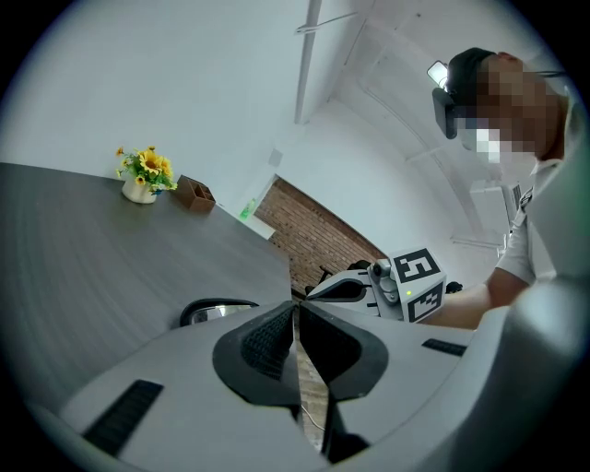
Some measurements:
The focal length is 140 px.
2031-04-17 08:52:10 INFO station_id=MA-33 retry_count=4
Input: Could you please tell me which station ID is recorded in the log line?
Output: The station ID recorded is MA-33.
Input: what's the gap in depth from the spot at <238, 255> to the spot at <359, 232>
Output: approx. 1.52 metres
Input: Check whether the distance from the camera to the spot at <374, 142> is below 0.82 metres.
Output: nope
Input: Camera distance of the spot at <217, 312>?
Output: approx. 0.19 metres
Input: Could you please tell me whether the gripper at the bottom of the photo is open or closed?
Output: The gripper looks closed, with the tips of its jaws meeting.
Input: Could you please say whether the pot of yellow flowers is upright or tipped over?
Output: Standing upright
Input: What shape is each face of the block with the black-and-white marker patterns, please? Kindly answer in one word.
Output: Square
